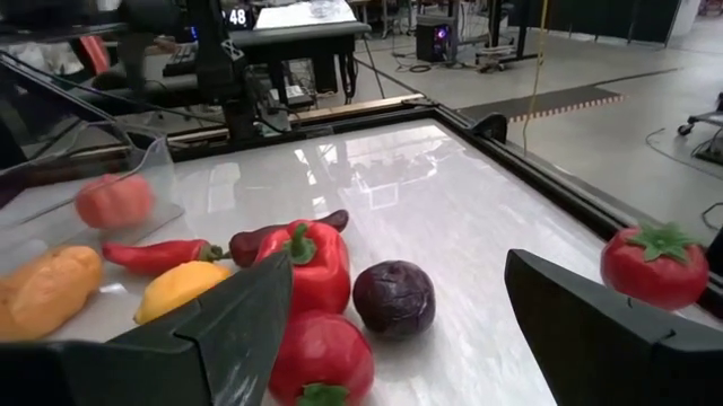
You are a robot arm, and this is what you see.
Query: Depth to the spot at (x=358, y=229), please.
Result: In camera coordinates, the spot at (x=358, y=229) has a depth of 41.7 cm.
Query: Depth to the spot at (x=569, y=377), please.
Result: In camera coordinates, the spot at (x=569, y=377) has a depth of 7.9 cm.
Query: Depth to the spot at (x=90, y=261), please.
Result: In camera coordinates, the spot at (x=90, y=261) has a depth of 34.7 cm.
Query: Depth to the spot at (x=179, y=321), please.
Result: In camera coordinates, the spot at (x=179, y=321) has a depth of 6.5 cm.
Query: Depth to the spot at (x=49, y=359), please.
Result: In camera coordinates, the spot at (x=49, y=359) has a depth of 3.6 cm.
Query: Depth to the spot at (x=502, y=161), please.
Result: In camera coordinates, the spot at (x=502, y=161) has a depth of 52.3 cm.
